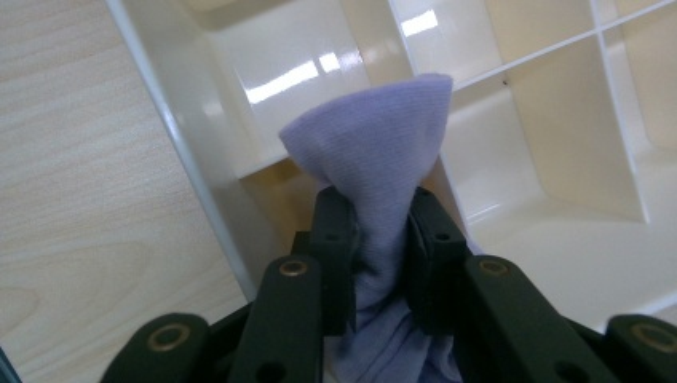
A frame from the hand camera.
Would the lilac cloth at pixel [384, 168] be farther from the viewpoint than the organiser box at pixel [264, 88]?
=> no
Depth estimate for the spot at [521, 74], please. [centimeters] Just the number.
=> 13.8
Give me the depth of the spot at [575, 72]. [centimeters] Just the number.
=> 11.3
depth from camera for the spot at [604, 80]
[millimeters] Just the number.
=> 104
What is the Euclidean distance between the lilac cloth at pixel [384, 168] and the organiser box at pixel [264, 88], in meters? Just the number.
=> 0.076
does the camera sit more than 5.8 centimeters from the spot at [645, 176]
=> yes
